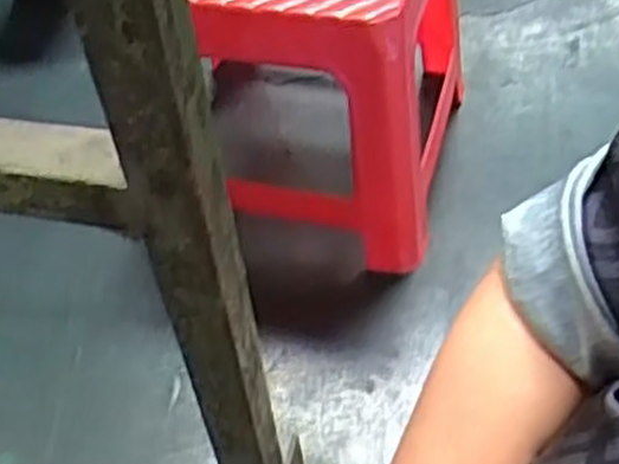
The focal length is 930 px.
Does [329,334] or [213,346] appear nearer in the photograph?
[213,346]

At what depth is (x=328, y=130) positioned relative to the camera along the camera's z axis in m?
0.999

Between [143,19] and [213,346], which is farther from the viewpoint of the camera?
[213,346]

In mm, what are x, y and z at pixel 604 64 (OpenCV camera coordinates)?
(337, -192, 1064)

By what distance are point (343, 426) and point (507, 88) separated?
1.505 feet

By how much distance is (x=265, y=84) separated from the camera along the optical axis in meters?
1.023

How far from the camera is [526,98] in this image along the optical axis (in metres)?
1.023

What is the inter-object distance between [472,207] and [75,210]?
0.587 m

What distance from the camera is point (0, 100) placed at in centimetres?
109.1

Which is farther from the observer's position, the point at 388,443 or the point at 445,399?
the point at 388,443

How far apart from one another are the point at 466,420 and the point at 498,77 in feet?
2.443

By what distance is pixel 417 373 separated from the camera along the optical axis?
2.599 feet

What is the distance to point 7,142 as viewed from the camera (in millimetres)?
371

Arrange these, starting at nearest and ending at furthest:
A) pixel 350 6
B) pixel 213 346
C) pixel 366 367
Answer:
pixel 213 346
pixel 350 6
pixel 366 367

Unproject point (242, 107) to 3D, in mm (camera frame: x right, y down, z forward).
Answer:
(-73, -136, 1002)

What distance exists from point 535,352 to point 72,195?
0.193 m

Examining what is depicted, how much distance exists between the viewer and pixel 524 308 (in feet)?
1.195

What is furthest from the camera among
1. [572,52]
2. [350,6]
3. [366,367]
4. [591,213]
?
[572,52]

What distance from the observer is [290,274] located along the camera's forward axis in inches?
34.02

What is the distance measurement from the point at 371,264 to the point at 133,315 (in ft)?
0.736

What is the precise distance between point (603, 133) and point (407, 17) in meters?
0.376

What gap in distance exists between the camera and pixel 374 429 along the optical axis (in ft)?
2.495

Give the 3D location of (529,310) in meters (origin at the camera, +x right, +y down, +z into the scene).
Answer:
(0.085, 0.030, 0.364)
